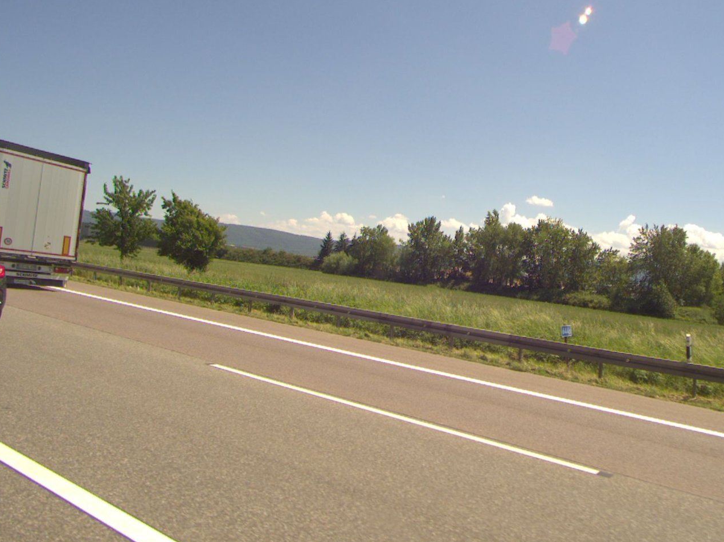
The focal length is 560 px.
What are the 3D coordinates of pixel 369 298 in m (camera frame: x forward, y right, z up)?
(20.62, 0.32, -0.97)

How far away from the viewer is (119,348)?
9.41m

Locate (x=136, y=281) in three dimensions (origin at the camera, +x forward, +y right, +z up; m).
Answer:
(27.21, -10.18, -0.52)

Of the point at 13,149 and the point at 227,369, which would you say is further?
the point at 13,149

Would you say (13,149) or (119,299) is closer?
(13,149)

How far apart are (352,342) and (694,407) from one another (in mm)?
8032

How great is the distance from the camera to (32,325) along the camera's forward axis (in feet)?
35.6

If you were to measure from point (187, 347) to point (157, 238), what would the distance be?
2813 centimetres

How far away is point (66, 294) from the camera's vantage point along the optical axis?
60.3 feet

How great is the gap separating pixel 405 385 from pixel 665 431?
3.91 m

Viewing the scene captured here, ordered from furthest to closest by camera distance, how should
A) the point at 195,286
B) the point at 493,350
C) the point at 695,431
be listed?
the point at 195,286
the point at 493,350
the point at 695,431

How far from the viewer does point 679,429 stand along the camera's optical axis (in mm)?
7753

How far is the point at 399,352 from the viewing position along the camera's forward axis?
44.0ft

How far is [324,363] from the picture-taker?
10329 mm

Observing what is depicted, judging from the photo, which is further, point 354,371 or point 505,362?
point 505,362

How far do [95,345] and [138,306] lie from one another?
27.7ft

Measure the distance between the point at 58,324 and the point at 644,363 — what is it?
11816 millimetres

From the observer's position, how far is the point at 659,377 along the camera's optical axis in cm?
1305

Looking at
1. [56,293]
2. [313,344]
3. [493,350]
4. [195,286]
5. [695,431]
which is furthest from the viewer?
[195,286]

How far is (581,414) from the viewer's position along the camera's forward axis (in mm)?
8154

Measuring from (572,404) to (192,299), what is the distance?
1847 cm

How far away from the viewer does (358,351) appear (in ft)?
41.8

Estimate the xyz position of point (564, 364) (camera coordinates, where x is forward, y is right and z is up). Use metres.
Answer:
(14.35, 5.40, -2.40)
